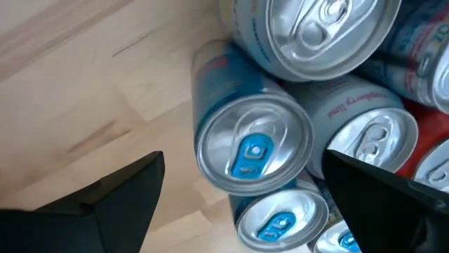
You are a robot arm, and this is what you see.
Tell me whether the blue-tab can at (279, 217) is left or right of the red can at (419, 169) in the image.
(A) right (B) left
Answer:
(B)
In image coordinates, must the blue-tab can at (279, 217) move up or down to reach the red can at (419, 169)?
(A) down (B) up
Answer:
(B)
